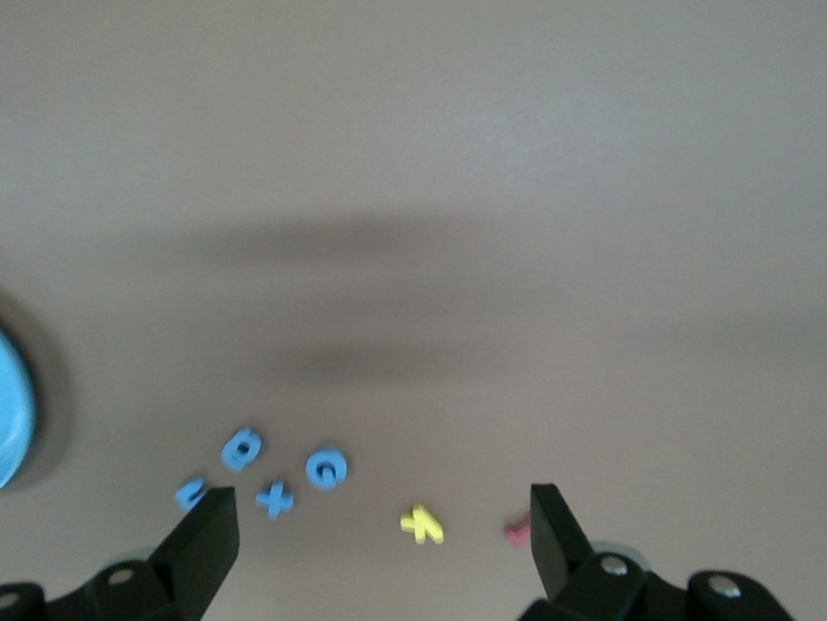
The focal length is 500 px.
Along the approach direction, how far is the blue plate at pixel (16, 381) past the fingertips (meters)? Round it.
0.22
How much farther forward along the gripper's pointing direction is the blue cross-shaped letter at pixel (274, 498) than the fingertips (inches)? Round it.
9
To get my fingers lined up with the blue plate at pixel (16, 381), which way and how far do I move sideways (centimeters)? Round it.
left by 29
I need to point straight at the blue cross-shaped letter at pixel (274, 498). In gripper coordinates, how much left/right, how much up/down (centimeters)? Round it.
left by 10, down by 12
